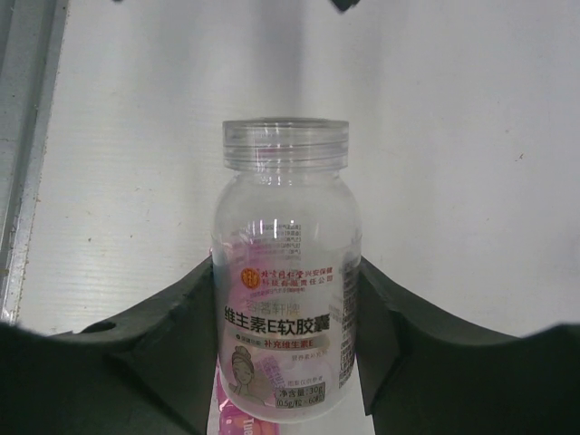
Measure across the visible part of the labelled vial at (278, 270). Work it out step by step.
Physical size ≈ 4.6 cm
Edge pixels: (214, 270), (358, 270)
Apparent size = 358 − 214 = 144 px
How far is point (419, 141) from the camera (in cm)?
31.6
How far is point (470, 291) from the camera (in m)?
0.302
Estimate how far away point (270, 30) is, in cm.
30.8
